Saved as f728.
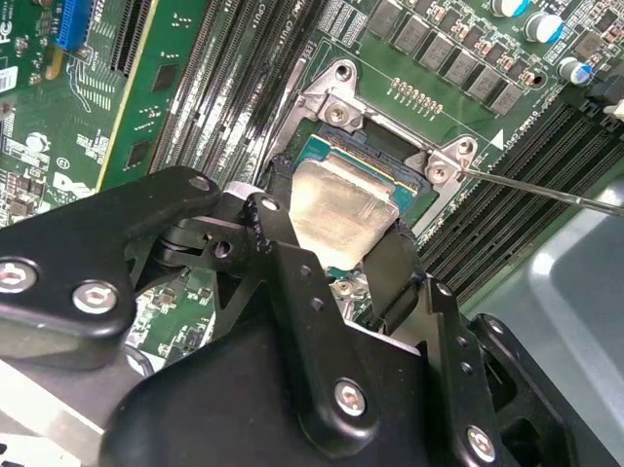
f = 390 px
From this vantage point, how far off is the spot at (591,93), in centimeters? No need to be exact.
Roughly 13 cm from the viewpoint.
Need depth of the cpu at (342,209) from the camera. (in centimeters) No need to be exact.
I'd say 14 cm.
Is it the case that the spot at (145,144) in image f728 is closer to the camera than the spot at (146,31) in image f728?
No
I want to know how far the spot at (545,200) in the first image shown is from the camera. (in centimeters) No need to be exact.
Maybe 16 cm.
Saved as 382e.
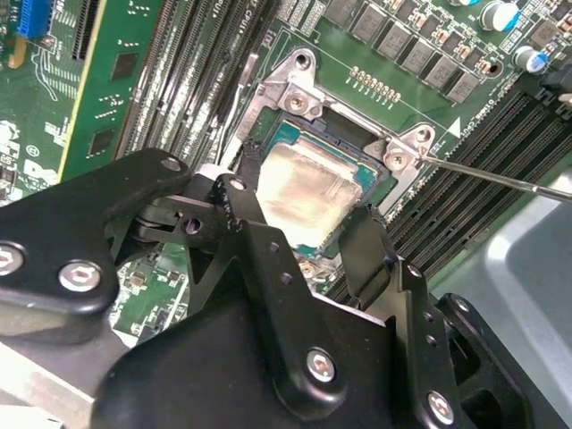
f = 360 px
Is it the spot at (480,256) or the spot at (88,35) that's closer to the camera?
The spot at (88,35) is closer.
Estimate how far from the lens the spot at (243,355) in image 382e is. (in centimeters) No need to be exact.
Close to 6 cm.
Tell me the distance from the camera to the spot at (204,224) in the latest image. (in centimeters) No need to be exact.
Roughly 10 cm from the viewpoint.
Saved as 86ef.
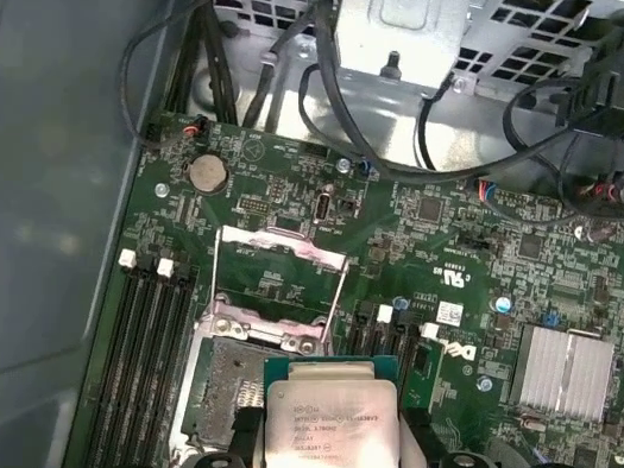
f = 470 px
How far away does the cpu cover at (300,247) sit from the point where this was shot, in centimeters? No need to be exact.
Estimated at 25 cm.
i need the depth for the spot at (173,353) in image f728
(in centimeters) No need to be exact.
22 cm.
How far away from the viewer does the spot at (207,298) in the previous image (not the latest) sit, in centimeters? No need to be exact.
I'd estimate 10 cm.
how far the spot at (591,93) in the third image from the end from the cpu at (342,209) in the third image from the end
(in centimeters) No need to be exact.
9 cm or so.
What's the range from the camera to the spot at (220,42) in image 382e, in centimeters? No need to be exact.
I'd estimate 12 cm.
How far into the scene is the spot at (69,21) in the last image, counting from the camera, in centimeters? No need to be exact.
Close to 17 cm.
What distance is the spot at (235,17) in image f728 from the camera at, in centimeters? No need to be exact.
It's roughly 13 cm from the lens.
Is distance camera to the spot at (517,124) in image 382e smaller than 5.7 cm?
No
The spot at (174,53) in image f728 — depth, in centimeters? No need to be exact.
Estimated at 12 cm.
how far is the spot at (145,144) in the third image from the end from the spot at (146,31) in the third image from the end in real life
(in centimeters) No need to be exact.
My estimate is 5 cm.
